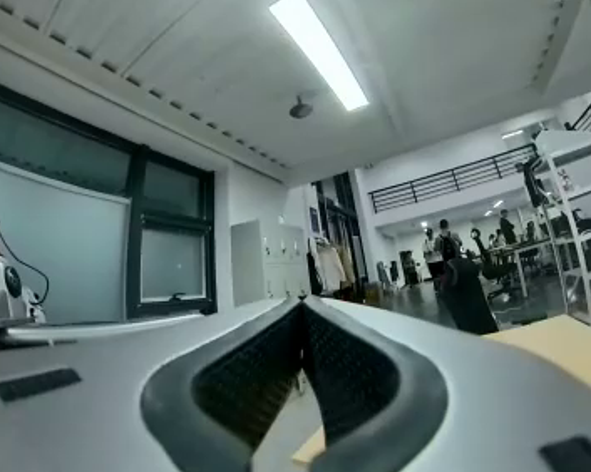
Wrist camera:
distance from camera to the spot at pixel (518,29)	4 feet
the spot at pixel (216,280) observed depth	9 feet
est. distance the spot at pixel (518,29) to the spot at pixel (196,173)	12 feet
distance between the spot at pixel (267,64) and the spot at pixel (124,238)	6 feet
